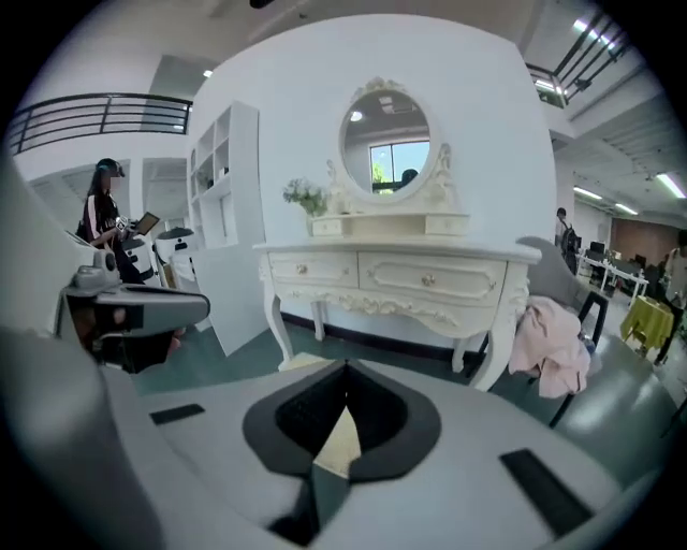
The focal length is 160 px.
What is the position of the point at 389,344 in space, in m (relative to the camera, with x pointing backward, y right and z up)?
(-1.000, 0.285, -0.421)

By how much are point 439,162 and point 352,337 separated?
1.135 m

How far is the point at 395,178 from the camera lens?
2.218 ft

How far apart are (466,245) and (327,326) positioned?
105.4 centimetres

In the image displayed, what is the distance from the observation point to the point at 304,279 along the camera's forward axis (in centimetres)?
59.0

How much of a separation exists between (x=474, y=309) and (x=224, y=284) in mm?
1333

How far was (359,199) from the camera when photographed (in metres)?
0.758

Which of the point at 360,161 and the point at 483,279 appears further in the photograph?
the point at 360,161

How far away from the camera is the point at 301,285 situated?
605mm

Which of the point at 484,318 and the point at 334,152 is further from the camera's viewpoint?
the point at 334,152

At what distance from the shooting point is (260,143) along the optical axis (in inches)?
34.81

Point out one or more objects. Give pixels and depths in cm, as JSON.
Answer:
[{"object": "table", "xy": [396, 273], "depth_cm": 43.5}]

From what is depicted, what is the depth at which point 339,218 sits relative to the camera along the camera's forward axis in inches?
29.12

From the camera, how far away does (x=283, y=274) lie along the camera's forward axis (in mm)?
623

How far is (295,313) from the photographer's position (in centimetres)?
134.5

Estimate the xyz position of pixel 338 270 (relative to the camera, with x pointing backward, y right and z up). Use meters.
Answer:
(-0.525, -0.022, 0.032)

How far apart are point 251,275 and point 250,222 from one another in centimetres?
39.3

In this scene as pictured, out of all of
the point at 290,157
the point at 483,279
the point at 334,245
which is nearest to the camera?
the point at 483,279
